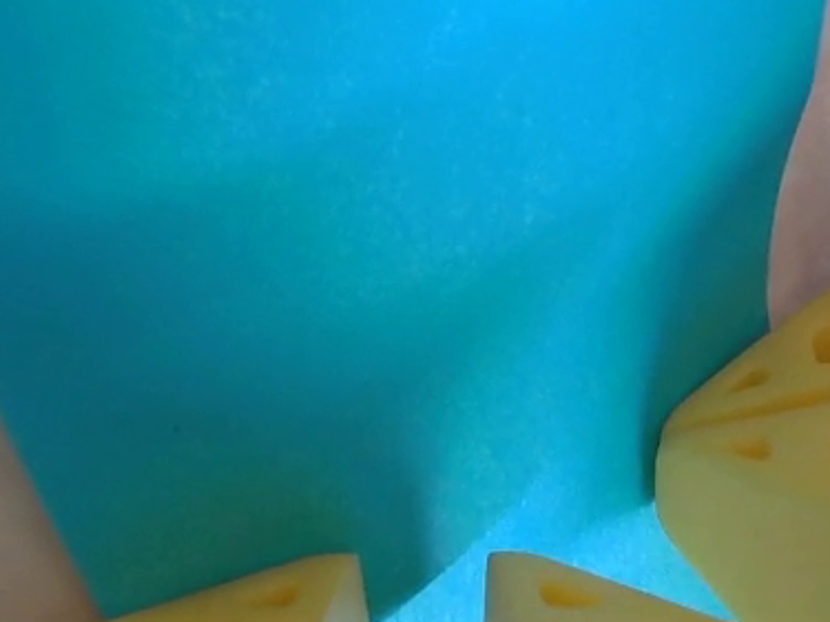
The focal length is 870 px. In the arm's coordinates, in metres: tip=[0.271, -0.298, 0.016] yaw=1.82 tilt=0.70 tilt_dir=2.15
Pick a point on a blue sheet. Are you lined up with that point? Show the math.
Blue sheet: pixel (324, 94)
Spot straight below the gripper: (397, 575)
Error right in the image ≈ -0.008 m
Error up in the image ≈ 0.053 m
Image right, in the arm's axes = (cos(yaw), sin(yaw)) = (cos(1.82), sin(1.82)) = (-0.247, 0.969)
Image up, in the arm's axes = (-sin(yaw), cos(yaw)) = (-0.969, -0.247)
Move = error right · image right + error up · image up = -0.008 · (-0.247, 0.969) + 0.053 · (-0.969, -0.247) = (-0.049, -0.021) m
New position = tip + move = (0.271, -0.298) + (-0.049, -0.021) = (0.222, -0.319) m
Distance to move = √((-0.049)² + (-0.021)²) = 0.053 m
Lined up (within 0.02 m)? 0.053 ≥ 0.02, so no
